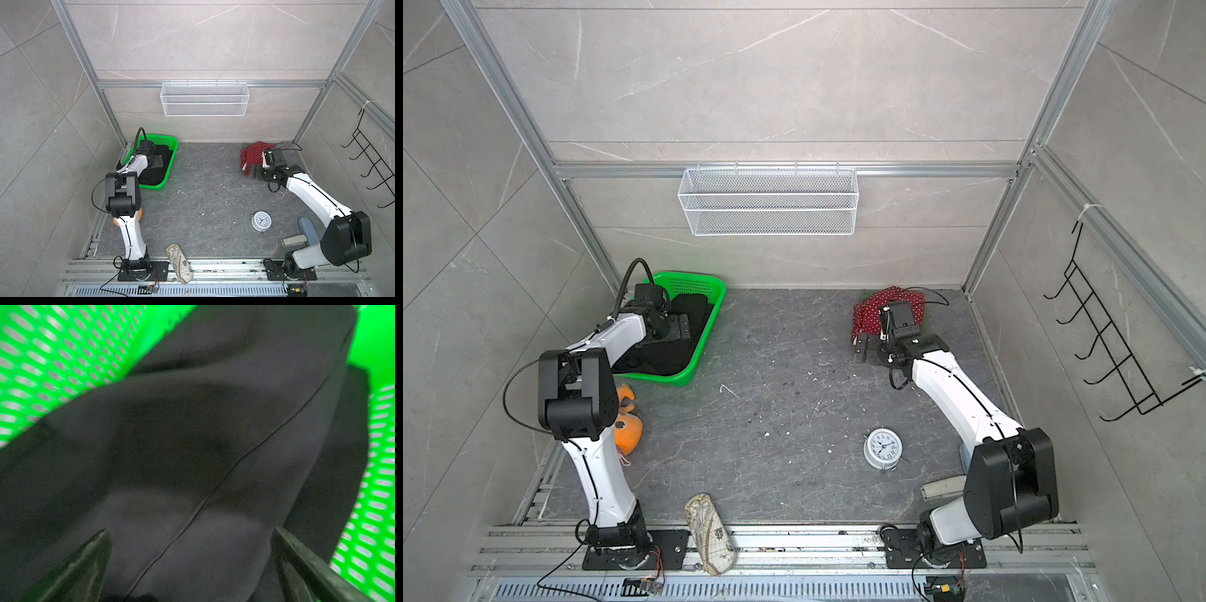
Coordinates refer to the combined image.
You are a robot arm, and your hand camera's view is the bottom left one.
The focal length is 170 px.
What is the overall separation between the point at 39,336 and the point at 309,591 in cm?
18.0

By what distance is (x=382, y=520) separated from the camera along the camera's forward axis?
4.29 inches

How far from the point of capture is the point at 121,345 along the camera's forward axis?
13.7 cm

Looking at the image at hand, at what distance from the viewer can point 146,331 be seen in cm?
14.9

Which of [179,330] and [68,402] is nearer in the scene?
[68,402]

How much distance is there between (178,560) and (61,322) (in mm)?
178

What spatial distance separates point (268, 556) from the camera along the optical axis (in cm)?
13.6

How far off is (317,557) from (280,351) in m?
0.13

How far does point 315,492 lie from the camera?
137mm

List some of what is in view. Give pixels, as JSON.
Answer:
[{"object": "black skirt", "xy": [186, 433]}]

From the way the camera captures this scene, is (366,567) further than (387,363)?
No

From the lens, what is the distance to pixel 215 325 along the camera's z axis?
13.5cm

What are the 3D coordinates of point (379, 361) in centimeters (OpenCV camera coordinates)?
(14.2, -6.7, 13.2)

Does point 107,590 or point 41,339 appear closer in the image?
point 41,339

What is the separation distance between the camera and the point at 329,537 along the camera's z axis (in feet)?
0.41

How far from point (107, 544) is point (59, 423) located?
0.09 metres

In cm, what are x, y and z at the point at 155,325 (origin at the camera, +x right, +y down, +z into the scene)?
(-4.0, -11.3, 15.1)

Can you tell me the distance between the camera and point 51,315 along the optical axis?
9.0 cm
